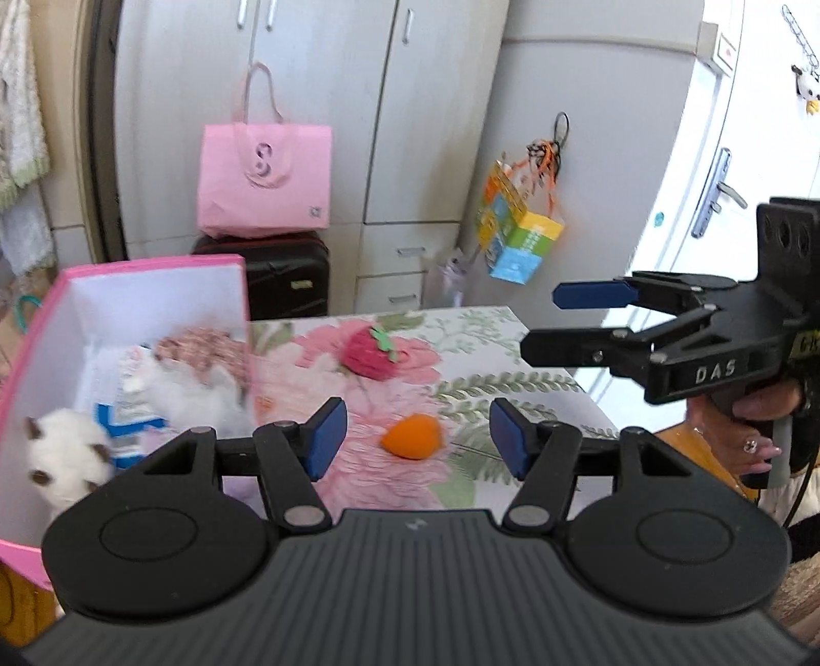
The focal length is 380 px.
The true width of the orange egg-shaped soft toy is 4.9 cm.
In the depth comparison of the pink-rimmed white box and the floral bedspread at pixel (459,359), the closer one is the pink-rimmed white box.
